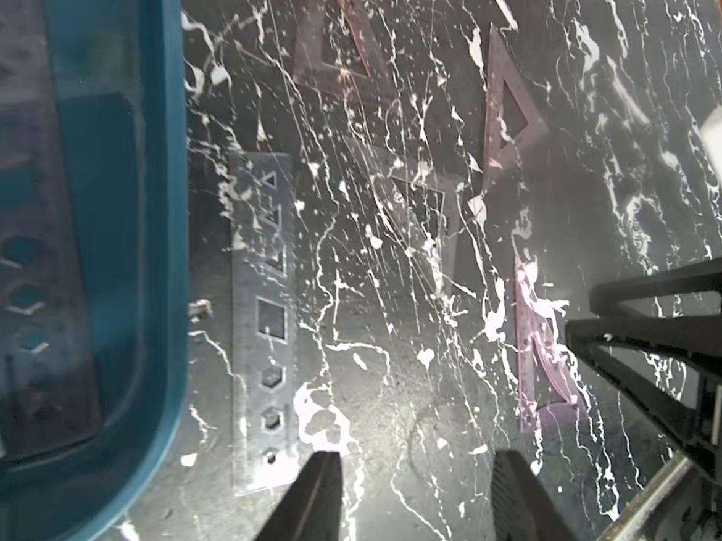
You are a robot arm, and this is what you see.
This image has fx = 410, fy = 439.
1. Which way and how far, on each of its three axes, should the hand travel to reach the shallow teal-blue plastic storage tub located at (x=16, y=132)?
left by 0.167 meters, then up by 0.048 meters, then forward by 0.109 meters
